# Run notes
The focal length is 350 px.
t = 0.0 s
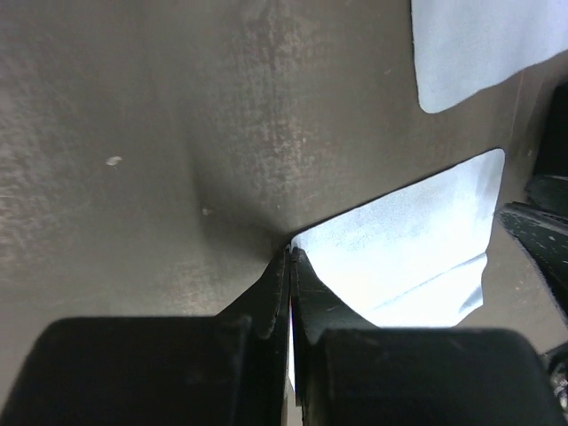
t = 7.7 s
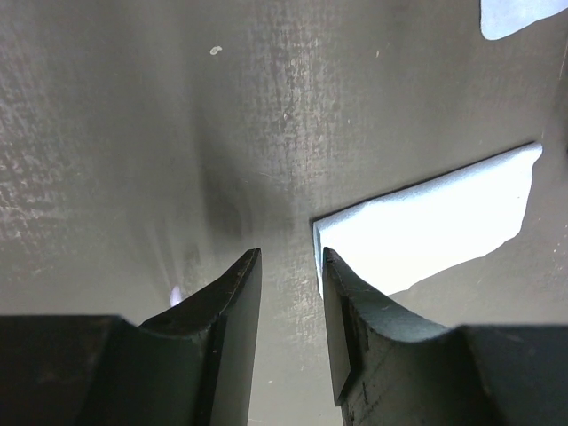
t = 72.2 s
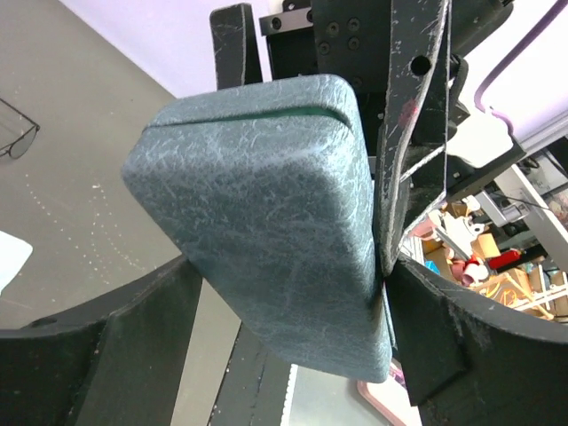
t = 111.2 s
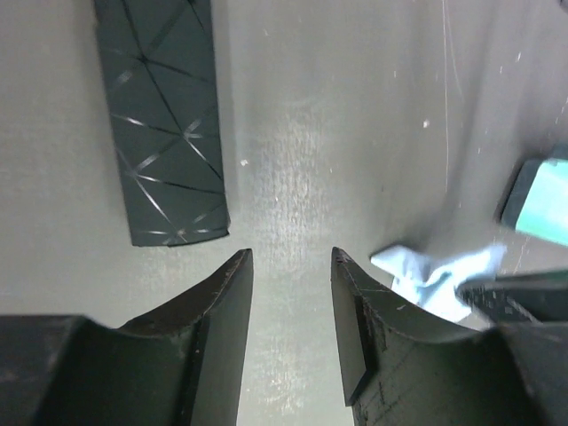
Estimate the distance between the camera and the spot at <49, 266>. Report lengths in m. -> 0.202 metres
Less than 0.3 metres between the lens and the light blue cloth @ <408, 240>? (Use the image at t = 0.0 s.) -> Yes
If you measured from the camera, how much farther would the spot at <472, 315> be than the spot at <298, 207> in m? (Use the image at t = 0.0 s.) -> 0.111 metres
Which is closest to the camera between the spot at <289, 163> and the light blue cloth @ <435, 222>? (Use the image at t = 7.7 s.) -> The spot at <289, 163>
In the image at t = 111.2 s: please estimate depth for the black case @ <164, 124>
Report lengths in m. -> 0.170 metres
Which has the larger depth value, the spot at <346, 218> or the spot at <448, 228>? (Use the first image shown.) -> The spot at <448, 228>
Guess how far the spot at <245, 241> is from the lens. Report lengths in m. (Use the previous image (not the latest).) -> 0.107 metres
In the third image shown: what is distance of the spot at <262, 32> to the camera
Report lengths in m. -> 0.183 metres
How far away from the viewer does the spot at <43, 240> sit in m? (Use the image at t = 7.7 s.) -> 0.125 metres
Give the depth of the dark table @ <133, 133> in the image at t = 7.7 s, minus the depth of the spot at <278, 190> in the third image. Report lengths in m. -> 0.035 metres
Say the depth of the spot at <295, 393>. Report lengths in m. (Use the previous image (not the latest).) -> 0.584 metres
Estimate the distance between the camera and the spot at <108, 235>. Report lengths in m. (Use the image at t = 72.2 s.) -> 0.508 metres
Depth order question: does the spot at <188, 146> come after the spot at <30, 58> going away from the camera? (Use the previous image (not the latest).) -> No
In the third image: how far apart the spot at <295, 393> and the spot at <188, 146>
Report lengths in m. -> 0.591 metres
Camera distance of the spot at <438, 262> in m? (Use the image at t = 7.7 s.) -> 0.215 metres
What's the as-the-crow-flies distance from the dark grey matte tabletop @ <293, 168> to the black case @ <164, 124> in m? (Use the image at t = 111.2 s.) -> 0.094 metres
